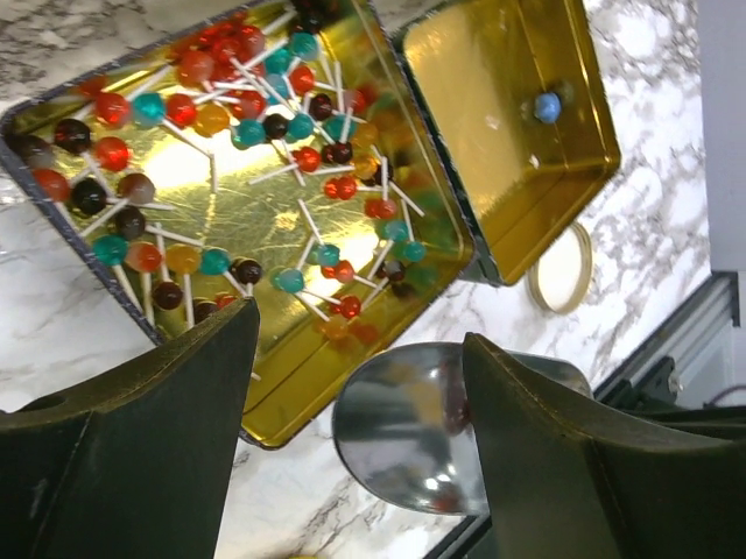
Prompt: Is the gold tin at (x=478, y=57) on the left or right of the gripper as seen in the photo?
Response: The answer is right.

Prompt: if the hand moves 0.1 metres straight ahead, does it still fall short of the gold tin at (x=478, y=57)
True or false?
Response: True

Prompt: Is the shiny metal scoop at (x=405, y=441) left or right of the robot hand?
Response: I'm going with right.

